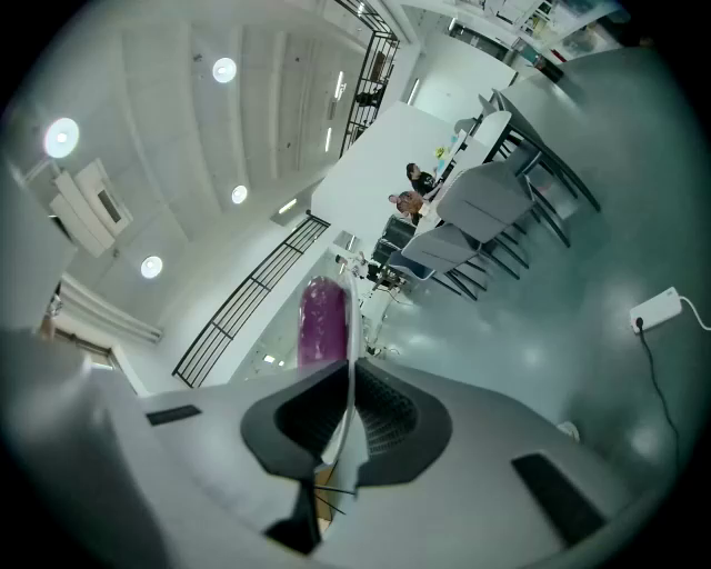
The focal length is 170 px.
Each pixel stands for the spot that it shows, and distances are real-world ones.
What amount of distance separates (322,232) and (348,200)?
5.123ft

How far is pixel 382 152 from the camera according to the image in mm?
3399

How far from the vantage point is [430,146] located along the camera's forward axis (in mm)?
2819

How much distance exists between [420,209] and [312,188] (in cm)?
738.9

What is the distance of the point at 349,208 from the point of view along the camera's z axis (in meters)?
5.065

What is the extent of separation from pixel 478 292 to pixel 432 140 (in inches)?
132.73

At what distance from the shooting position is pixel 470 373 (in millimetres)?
1008

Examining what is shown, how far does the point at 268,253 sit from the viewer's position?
4.934m

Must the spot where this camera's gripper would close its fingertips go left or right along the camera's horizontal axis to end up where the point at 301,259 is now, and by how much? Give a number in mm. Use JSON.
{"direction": "left", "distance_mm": 1549}

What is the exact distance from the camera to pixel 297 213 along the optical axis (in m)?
6.485

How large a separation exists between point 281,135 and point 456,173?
23.737 ft

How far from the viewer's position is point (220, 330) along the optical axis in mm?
3483

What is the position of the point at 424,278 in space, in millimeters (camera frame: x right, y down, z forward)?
(728, -24, 1634)

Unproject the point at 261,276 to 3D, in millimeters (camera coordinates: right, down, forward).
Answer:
(-2635, -130, 4481)

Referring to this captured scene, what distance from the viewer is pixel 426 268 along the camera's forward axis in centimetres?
166.6

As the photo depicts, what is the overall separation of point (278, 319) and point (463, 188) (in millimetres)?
4772

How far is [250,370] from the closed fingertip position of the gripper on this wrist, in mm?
5708

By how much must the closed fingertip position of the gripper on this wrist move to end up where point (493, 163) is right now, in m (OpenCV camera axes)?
(0.626, -0.569, 0.414)

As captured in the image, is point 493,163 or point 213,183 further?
point 213,183

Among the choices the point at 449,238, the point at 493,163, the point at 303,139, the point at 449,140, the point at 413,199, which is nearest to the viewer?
the point at 493,163

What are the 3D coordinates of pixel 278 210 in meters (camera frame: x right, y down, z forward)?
(-2.940, -2.748, 5.994)

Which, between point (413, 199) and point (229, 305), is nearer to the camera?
point (413, 199)

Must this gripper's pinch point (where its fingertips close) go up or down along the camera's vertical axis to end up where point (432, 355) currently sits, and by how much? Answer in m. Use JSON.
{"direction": "down", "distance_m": 0.740}

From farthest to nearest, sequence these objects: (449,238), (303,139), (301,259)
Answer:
(303,139)
(301,259)
(449,238)

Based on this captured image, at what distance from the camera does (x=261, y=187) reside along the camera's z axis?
19.897 feet

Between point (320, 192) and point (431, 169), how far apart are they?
11.251 ft

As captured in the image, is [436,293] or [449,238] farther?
[436,293]
